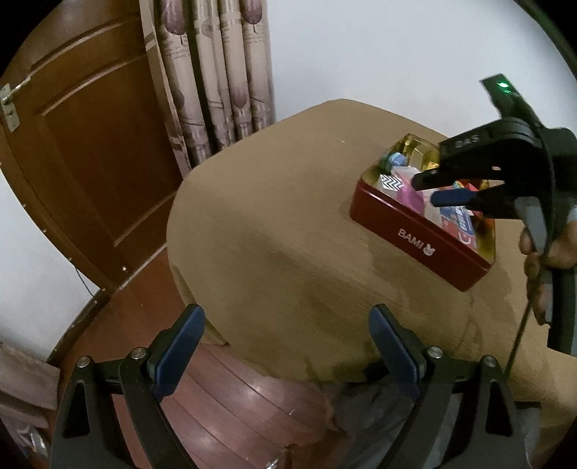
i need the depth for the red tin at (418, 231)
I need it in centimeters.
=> 18.5 centimeters
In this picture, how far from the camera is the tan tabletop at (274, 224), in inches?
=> 10.0 inches
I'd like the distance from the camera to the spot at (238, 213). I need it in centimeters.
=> 27.6 centimeters
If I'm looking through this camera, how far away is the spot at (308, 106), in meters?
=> 0.701 meters
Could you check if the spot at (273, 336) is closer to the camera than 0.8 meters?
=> Yes
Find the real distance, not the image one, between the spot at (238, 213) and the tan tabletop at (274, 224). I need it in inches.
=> 2.2 inches
